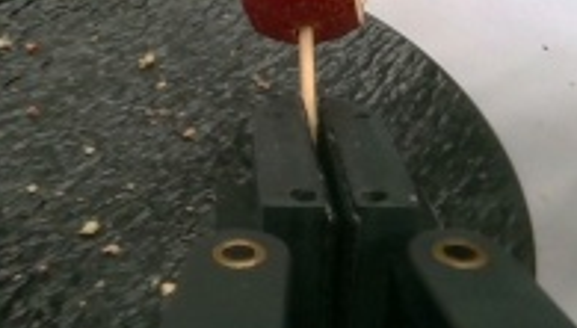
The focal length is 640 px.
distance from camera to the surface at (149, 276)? 180 millimeters
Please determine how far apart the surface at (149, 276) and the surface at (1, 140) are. 64 millimeters
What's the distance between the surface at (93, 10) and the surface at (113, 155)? 67 millimeters
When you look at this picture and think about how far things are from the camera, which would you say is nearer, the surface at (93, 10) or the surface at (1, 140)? the surface at (1, 140)
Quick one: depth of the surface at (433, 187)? 226 millimeters
